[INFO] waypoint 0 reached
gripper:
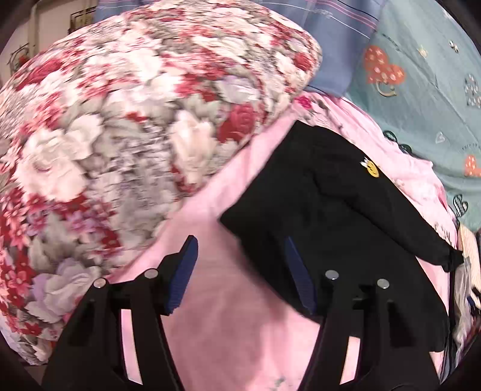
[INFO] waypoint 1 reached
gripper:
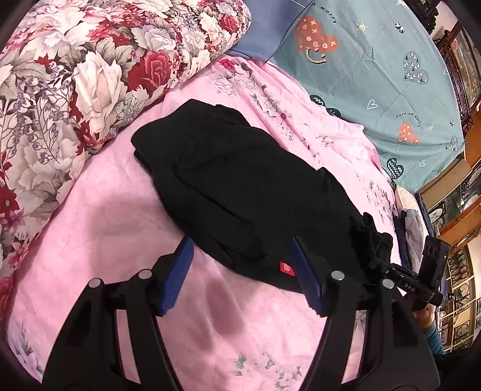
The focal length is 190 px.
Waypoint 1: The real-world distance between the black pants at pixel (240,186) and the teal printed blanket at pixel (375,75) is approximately 0.691 metres.
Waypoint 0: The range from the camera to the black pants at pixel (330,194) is 0.250 metres.
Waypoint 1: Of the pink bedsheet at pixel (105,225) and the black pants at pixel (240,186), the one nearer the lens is the pink bedsheet.
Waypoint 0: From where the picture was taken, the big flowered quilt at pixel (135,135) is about 0.122 metres away.
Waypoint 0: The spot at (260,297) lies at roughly 0.167 metres from the camera.
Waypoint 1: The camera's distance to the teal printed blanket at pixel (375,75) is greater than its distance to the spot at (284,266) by 0.265 metres.
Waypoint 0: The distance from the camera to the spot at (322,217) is 0.220 metres.
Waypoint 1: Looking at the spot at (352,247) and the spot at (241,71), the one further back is the spot at (241,71).
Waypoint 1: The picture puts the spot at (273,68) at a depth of 0.467 metres.
